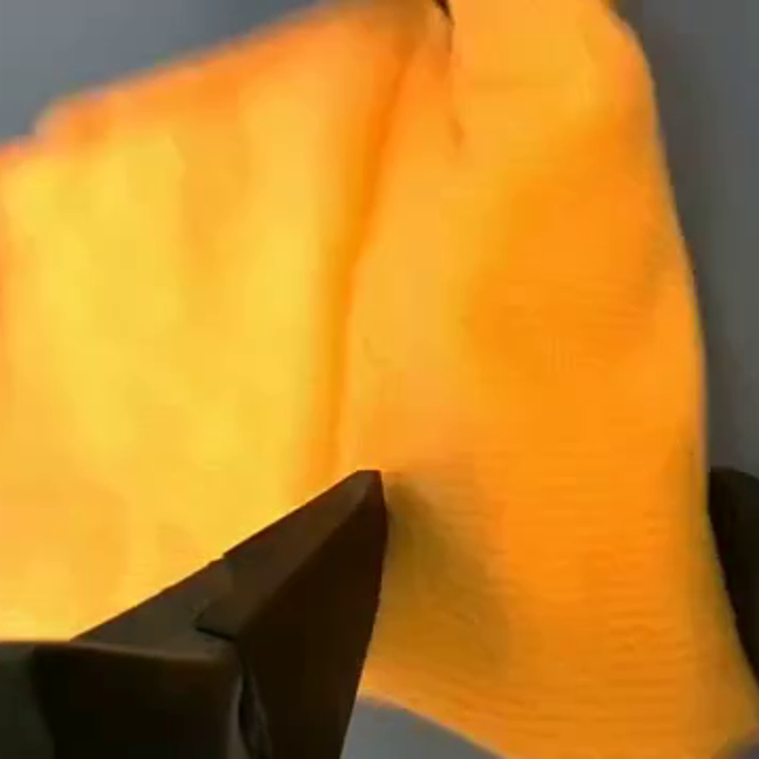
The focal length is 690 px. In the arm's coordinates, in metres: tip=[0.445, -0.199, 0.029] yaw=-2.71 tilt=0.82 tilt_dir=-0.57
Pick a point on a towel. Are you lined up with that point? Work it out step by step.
Towel: at (517, 380)
Spot straight below the gripper: (543, 504)
Offset right in the image: about -0.002 m
Offset up in the image: about 0.020 m
Image right, in the arm's axes = (cos(yaw), sin(yaw)) = (cos(-2.71), sin(-2.71)) = (-0.908, -0.418)
Image up, in the arm's axes = (-sin(yaw), cos(yaw)) = (0.418, -0.908)
Move = offset right * image right + offset up * image up = -0.002 * (-0.908, -0.418) + 0.020 * (0.418, -0.908) = (0.010, -0.017) m
Goal = tip + move = (0.445, -0.199) + (0.010, -0.017) = (0.455, -0.216) m
Distance to move = sqrt(0.010^2 + (-0.017)^2) = 0.01972 m
Lined up (within 0.02 m)? 0.01972 < 0.02, so yes
